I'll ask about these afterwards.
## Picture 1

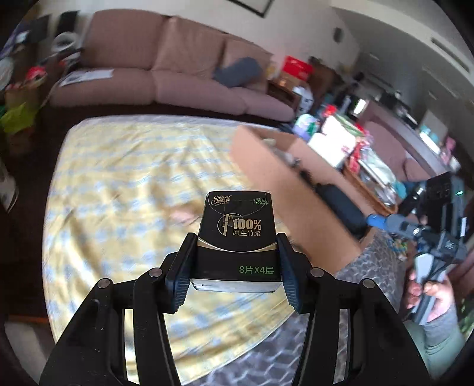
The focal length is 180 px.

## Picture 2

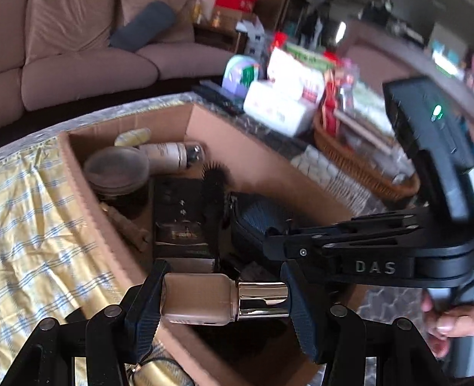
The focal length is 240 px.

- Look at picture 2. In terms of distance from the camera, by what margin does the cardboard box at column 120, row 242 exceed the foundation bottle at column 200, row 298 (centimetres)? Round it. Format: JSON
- {"answer_cm": 6}
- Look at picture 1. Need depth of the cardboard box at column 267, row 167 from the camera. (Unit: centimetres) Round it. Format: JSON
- {"answer_cm": 35}
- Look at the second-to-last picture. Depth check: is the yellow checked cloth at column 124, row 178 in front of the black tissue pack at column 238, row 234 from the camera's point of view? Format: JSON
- {"answer": false}
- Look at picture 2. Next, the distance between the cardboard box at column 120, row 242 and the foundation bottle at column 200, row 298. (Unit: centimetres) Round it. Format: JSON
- {"answer_cm": 9}
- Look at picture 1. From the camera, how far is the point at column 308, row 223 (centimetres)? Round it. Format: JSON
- {"answer_cm": 29}
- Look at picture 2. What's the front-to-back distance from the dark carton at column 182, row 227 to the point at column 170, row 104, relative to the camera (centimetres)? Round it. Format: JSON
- {"answer_cm": 32}
